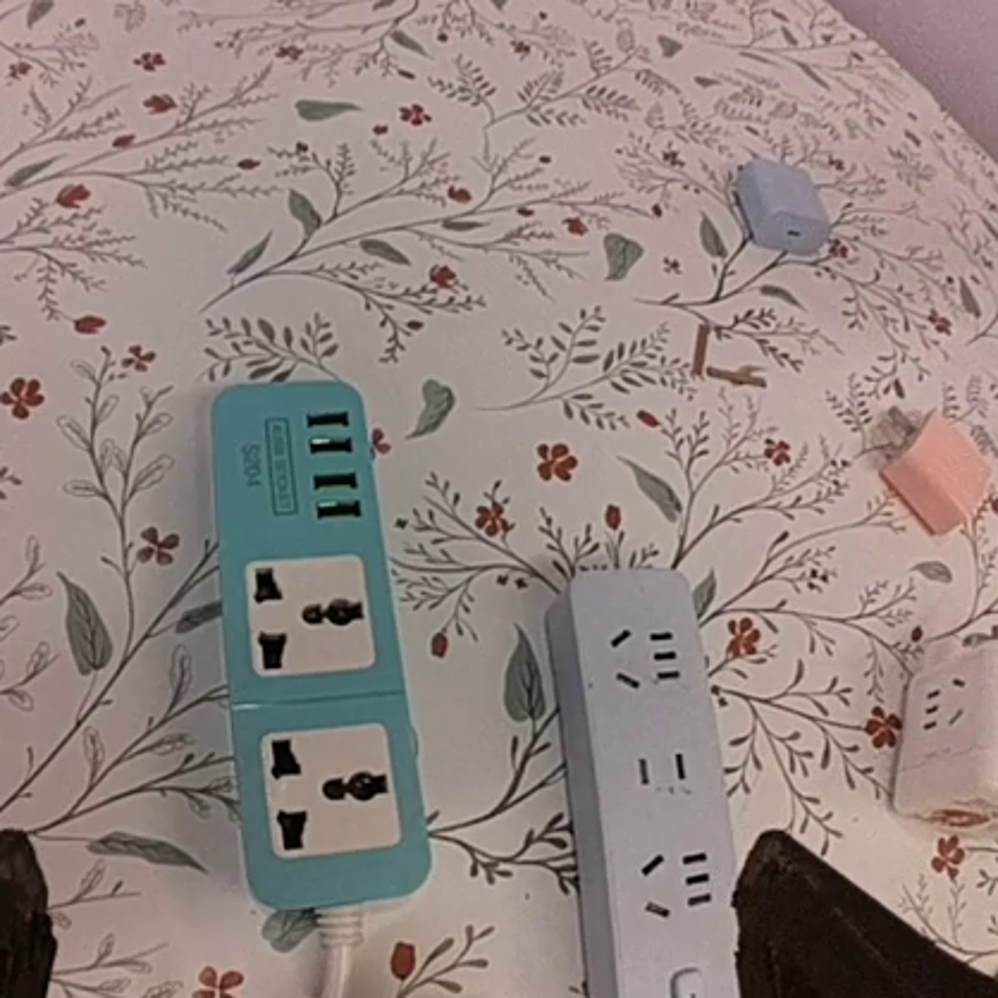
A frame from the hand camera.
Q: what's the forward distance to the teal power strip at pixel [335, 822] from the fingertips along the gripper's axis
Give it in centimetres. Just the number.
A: 8.1
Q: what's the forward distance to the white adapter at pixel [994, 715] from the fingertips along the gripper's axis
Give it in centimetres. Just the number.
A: 10.1
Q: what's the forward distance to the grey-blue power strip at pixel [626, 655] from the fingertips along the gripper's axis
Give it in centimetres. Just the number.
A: 13.0
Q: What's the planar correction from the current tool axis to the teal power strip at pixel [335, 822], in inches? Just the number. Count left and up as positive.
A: [0.6, -3.2]
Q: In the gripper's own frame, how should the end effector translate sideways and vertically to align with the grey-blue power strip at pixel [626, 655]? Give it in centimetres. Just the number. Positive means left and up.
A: [-7.1, -6.3]
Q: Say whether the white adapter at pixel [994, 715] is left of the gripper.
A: no
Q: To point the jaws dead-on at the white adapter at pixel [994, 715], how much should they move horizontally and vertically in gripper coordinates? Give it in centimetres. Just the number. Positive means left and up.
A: [-20.5, -7.8]
